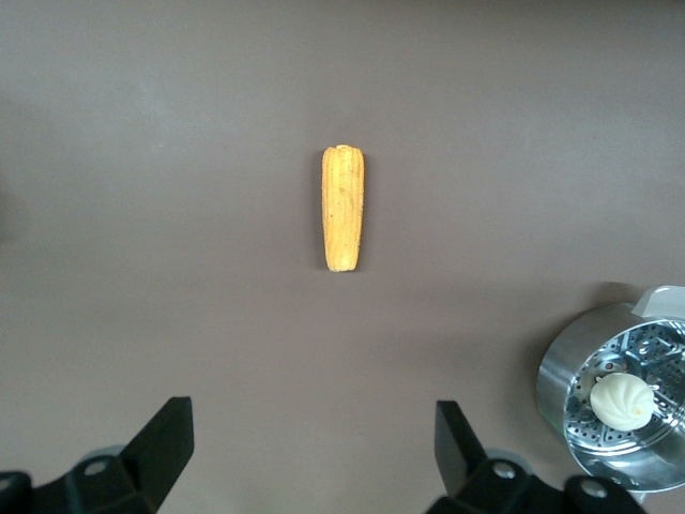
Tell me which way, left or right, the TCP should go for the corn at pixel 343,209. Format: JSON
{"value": "right"}

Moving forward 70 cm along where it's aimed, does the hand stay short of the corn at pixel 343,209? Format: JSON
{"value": false}

